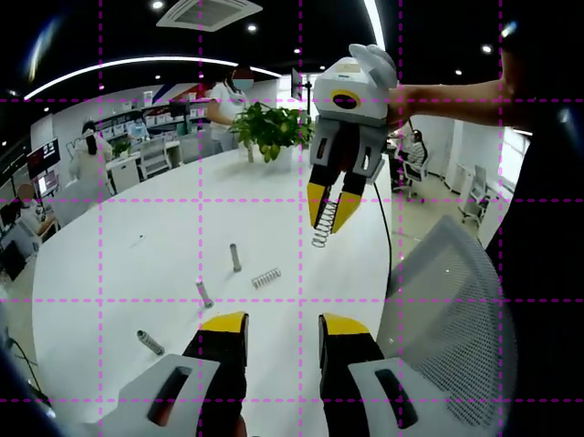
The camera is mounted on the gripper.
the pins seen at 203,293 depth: 25.6 cm
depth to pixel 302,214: 53.3 cm
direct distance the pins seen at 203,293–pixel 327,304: 19.2 cm
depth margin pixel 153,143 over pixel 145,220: 170.1 cm
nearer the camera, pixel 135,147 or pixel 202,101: Pixel 135,147
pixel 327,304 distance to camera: 28.5 cm
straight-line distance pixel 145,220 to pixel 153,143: 261.9 cm
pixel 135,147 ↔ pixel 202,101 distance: 306.9 cm
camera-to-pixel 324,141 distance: 20.0 cm
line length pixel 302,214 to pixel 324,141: 33.9 cm
